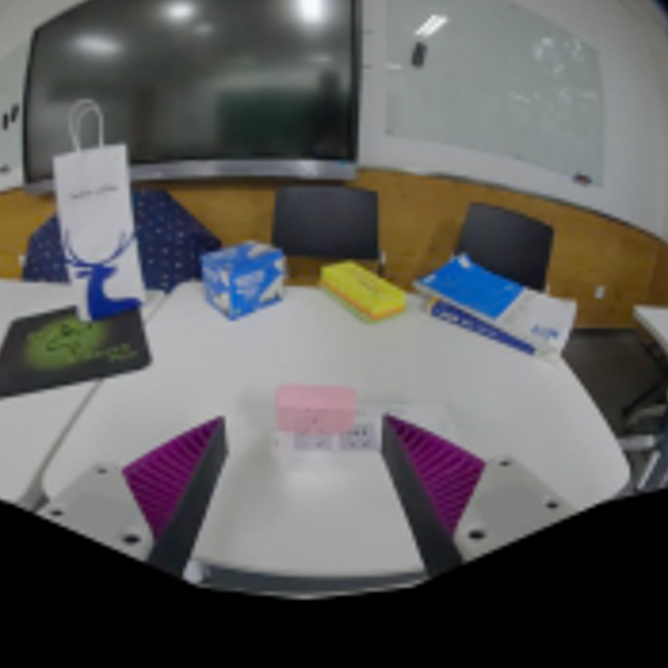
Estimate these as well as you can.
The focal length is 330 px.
1. Camera distance of the surface at (345, 536)? [centimetres]
25.1 centimeters.
2. Tell me the distance between the surface at (425, 112) and the surface at (192, 246). [centimetres]
120.7 centimeters.
3. Find the depth of the surface at (425, 112). [centimetres]
126.1 centimeters.
4. How far is the surface at (337, 28) from the surface at (345, 536)? [centimetres]
157.5 centimeters.
5. Is the surface at (563, 143) farther from the camera than the surface at (375, 555)? Answer yes or no.
Yes.
6. How far does the camera sit from the surface at (353, 17)? [centimetres]
90.1 centimeters.
